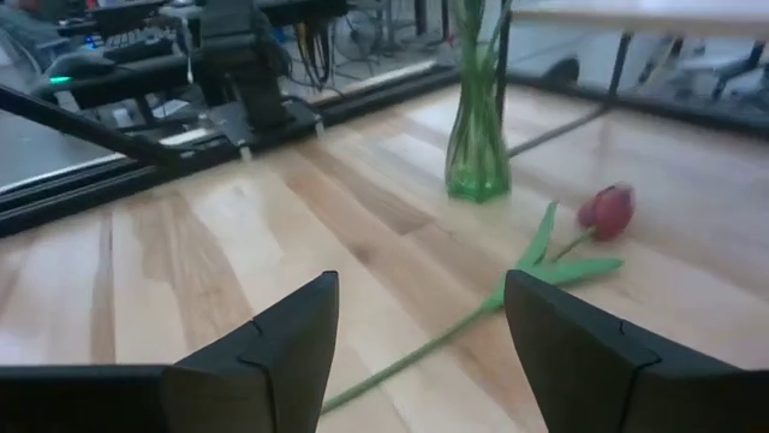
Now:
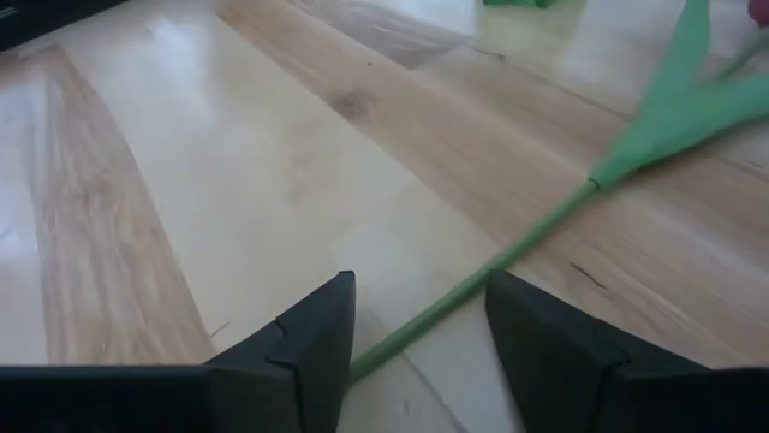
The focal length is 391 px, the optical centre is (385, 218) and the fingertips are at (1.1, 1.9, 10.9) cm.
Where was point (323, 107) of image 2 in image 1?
[347, 254]
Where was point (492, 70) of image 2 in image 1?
[444, 241]
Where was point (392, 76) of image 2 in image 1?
[388, 238]
